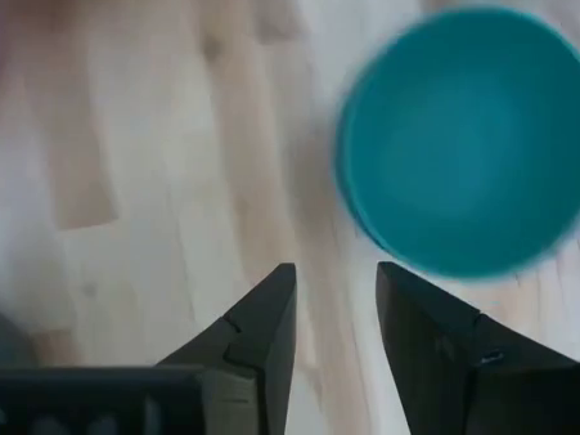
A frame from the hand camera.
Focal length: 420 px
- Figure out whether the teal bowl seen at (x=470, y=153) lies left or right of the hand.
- right
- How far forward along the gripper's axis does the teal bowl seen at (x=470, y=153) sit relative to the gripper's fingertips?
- 17.8 centimetres
